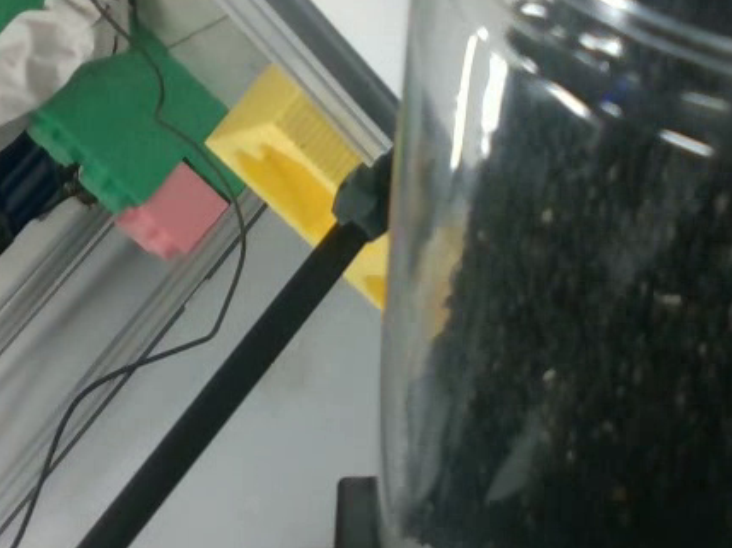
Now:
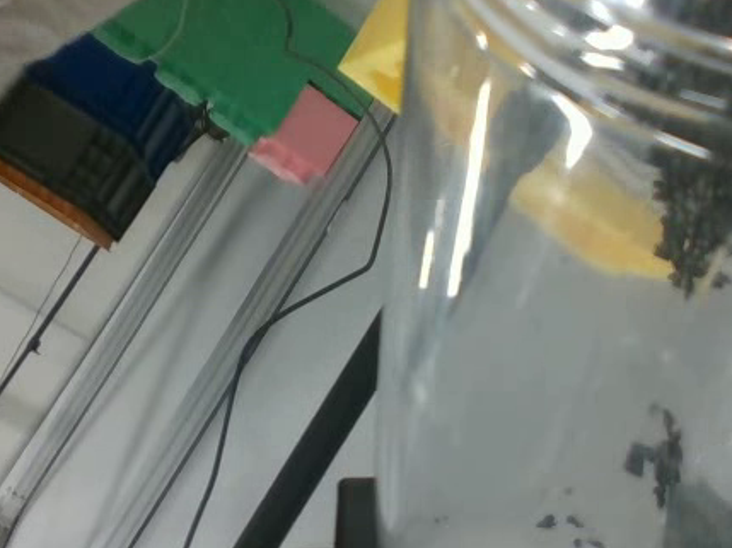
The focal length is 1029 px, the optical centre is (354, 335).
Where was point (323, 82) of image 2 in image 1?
[197, 162]
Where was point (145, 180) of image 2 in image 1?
[3, 233]
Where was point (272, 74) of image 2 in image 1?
[147, 145]
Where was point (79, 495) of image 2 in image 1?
out of view
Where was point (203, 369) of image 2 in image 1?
[38, 432]
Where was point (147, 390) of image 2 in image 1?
out of view
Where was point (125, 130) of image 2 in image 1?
out of view
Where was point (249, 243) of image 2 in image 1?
[105, 309]
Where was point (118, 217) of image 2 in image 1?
out of view
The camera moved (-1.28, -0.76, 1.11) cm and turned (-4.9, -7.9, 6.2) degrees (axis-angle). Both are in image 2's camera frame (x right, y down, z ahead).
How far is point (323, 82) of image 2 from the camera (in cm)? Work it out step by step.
Match in image 1: (197, 162)
Lens distortion: small
Without the rotation = (197, 162) rotated by (4.9, 7.9, -6.2) degrees = (316, 83)
Shift in x = 316 - 323 = -7 px, too small to triangulate
Depth ≈ 227.9 cm
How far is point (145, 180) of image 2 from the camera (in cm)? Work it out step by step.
Match in image 1: (3, 233)
Lens distortion: small
Without the rotation = (3, 233) rotated by (4.9, 7.9, -6.2) degrees = (139, 179)
Shift in x = 139 - 145 = -6 px, too small to triangulate
Depth ≈ 265.2 cm
